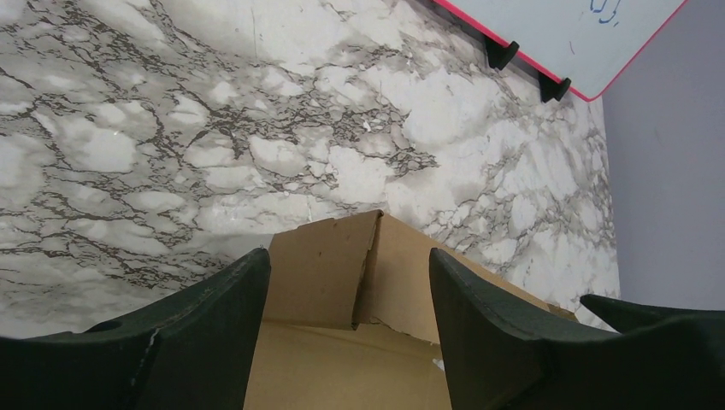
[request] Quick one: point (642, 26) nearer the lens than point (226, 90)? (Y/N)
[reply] N
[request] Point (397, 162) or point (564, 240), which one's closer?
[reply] The nearer to the camera, of point (564, 240) and point (397, 162), is point (397, 162).
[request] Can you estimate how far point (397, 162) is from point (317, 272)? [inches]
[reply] Taking depth into account, point (317, 272) and point (397, 162) are 6.2 in apart.
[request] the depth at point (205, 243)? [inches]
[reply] From the lens, point (205, 243) is about 7.8 in away.
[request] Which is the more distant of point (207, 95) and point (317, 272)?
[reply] From the camera's viewpoint, the farther of point (207, 95) and point (317, 272) is point (207, 95).
